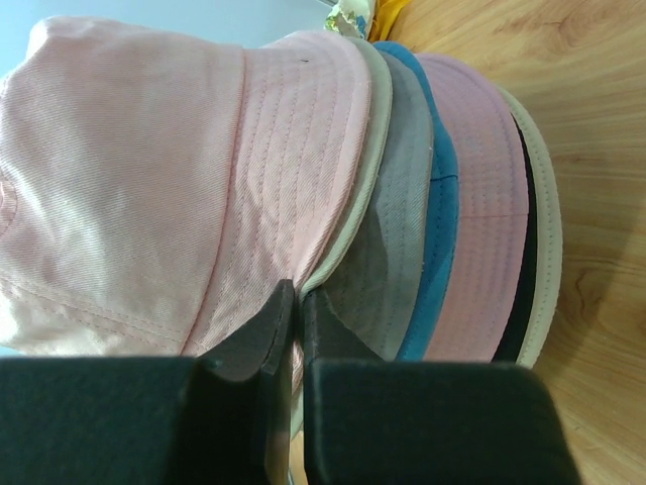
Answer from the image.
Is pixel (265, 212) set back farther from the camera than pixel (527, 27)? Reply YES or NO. NO
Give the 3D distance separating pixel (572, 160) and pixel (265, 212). 21.9 cm
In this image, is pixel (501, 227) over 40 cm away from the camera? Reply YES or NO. NO
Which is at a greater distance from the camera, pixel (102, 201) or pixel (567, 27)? Pixel (567, 27)
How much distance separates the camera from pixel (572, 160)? 25.3 cm
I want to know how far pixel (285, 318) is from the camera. 10.5 cm
